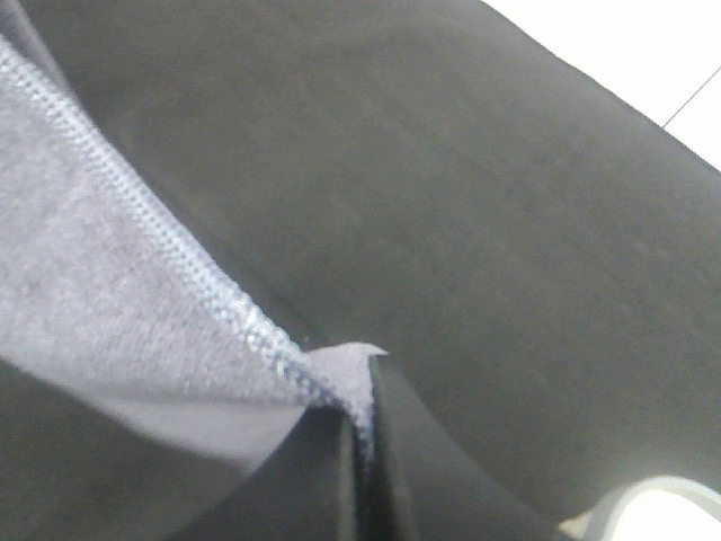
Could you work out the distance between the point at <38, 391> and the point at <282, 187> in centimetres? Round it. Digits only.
26

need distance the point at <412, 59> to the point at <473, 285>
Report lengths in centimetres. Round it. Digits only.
31

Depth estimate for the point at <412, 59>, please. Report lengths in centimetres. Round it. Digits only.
70

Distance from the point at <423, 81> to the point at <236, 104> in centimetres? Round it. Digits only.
23

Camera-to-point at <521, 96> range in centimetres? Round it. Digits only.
71

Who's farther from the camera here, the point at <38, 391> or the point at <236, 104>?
point at <236, 104>

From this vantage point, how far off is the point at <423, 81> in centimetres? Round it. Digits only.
68

